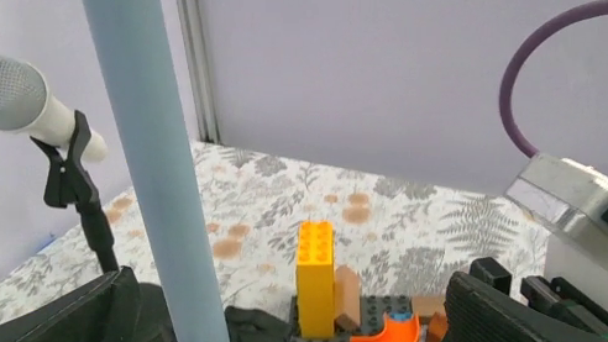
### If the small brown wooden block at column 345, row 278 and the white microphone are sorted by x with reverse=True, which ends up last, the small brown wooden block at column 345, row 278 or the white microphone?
the white microphone

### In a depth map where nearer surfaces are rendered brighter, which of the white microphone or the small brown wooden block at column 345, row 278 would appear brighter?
the white microphone

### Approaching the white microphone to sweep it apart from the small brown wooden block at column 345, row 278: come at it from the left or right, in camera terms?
right

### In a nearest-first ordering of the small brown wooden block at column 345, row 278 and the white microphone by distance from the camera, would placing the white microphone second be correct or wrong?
wrong

